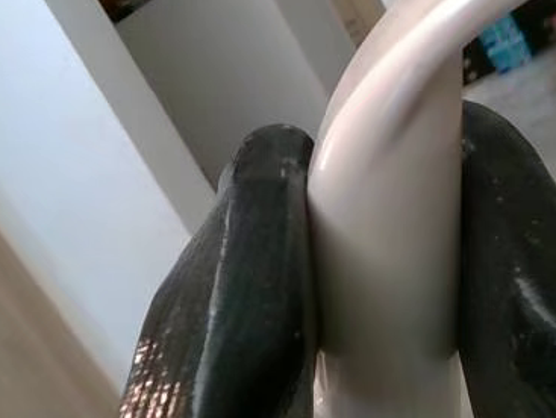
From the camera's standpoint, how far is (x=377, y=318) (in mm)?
74

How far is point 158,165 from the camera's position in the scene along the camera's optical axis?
932 mm

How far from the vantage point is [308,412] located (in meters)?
0.067

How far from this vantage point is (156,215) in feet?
3.098

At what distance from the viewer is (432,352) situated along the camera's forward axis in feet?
0.250

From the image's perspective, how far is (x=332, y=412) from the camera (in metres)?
0.084

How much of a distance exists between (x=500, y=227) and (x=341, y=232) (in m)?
0.018

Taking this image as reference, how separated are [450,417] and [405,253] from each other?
0.098 feet

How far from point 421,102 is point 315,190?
0.017 metres

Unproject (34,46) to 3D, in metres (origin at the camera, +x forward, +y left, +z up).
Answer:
(0.900, 0.346, 0.235)

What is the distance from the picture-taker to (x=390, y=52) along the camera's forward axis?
6.4cm

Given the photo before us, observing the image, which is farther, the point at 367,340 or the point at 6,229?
the point at 6,229

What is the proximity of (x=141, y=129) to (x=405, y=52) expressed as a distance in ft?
2.984

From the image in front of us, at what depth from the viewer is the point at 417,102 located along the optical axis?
62 mm

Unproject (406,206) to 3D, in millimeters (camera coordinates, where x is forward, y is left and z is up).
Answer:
(67, -14, 0)

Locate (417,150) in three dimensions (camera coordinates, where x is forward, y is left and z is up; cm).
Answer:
(6.3, -1.5, 0.6)

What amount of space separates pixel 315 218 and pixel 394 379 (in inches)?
0.95

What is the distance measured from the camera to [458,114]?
0.209ft

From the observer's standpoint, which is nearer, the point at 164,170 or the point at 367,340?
the point at 367,340

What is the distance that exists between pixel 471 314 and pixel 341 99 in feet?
0.094
